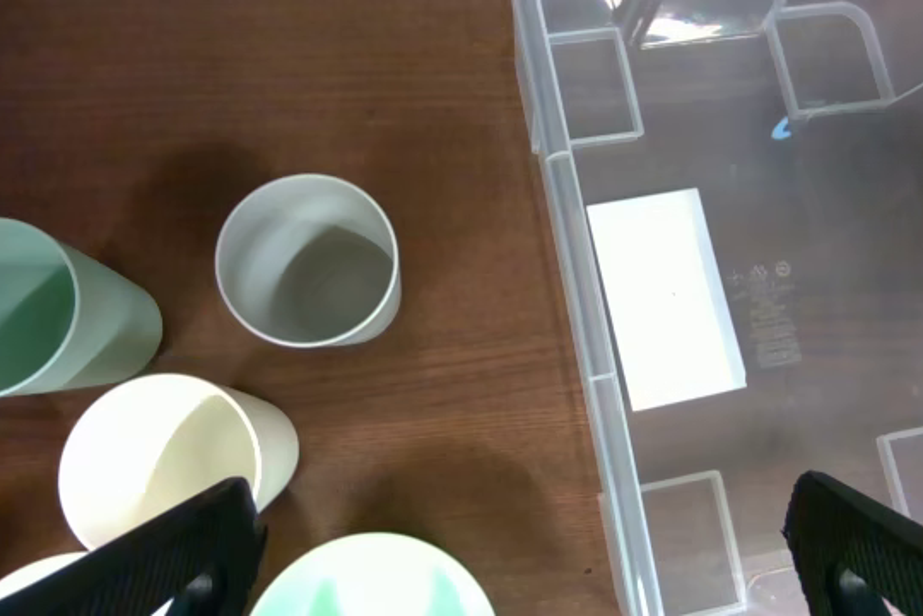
### If a robot that mixes up left and right were told to grab the one on the right in this view, which of the white cup at (306,245) or the green cup at (81,315) would it grab?
Options: the white cup | the green cup
the green cup

### To bring the green cup at (81,315) toward the white cup at (306,245), should the gripper drag it rightward in the image?
Options: yes | no
yes

